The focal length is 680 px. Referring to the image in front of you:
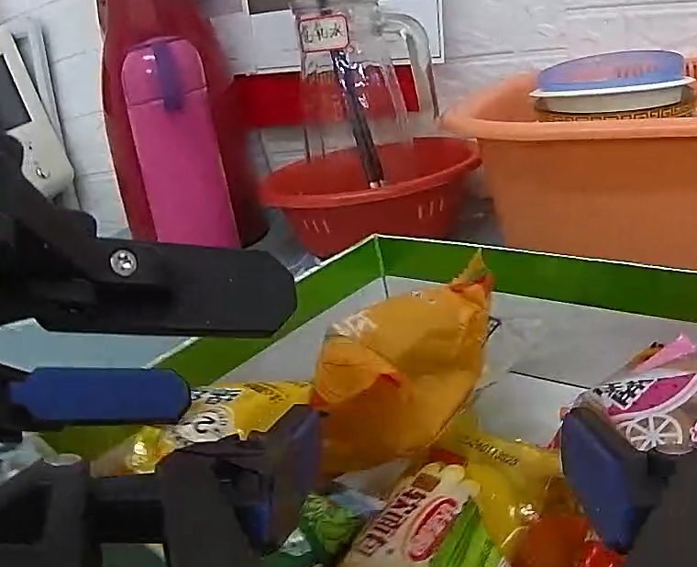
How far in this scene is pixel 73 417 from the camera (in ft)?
0.637

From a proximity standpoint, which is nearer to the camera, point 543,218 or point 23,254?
point 23,254

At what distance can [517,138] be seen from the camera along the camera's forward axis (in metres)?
0.312

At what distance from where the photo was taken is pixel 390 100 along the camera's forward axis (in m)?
0.531

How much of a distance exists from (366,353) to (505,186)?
21.0 centimetres

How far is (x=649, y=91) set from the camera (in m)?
0.350

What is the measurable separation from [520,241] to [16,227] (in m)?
0.315

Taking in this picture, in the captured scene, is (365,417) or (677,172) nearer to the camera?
(365,417)

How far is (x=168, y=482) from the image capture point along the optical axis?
0.085 metres

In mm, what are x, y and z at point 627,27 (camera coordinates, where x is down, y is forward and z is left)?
(-206, 491, -221)

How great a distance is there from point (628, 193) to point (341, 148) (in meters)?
0.291

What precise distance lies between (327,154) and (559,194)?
0.270 m

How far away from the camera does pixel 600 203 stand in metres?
0.323

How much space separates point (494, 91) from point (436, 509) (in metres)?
0.347

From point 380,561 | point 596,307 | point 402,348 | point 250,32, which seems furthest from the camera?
point 250,32

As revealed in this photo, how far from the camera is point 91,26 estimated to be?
0.690m

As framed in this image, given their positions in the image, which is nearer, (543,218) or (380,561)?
(380,561)

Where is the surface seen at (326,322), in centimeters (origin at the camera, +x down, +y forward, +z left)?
(1.9, 33.2, 1.1)

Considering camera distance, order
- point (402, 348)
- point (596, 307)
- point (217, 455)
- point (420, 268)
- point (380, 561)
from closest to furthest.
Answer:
point (217, 455) < point (380, 561) < point (402, 348) < point (596, 307) < point (420, 268)

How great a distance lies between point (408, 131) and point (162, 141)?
20.0 cm

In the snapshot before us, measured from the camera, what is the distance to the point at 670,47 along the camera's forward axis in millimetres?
482

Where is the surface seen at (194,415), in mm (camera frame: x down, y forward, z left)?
(43, 218, 51)

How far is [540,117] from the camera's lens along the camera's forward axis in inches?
15.82
